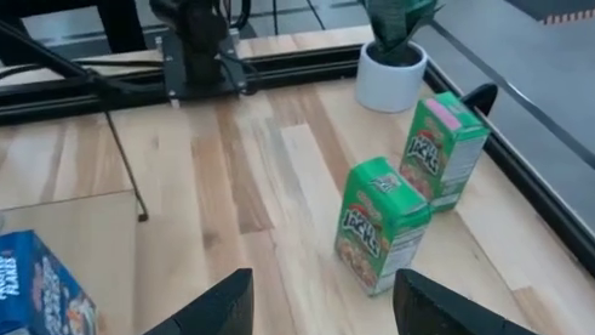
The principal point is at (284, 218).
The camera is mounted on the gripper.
Measured from the camera, what are the coordinates of the potted plant along x right, y down, z forward? Please use cm.
[15.8, -24.1, 59.0]
